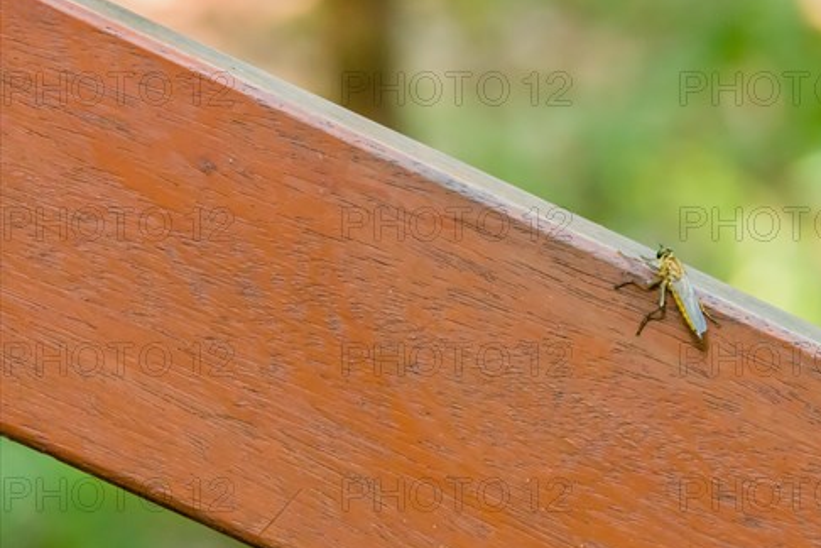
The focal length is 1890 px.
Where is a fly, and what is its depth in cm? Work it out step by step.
Location: (679, 295)
Opposite edges: (646, 257), (706, 349)
Apparent size = sqrt((706 - 646)^2 + (349 - 257)^2) = 110 px
Real size ≈ 2.2 cm
Distance = focal length * real size / apparent size = 1890 * 2.2 / 110 = 37.8 cm
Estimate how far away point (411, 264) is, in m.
0.366
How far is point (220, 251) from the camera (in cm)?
36.1
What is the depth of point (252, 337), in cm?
36.2
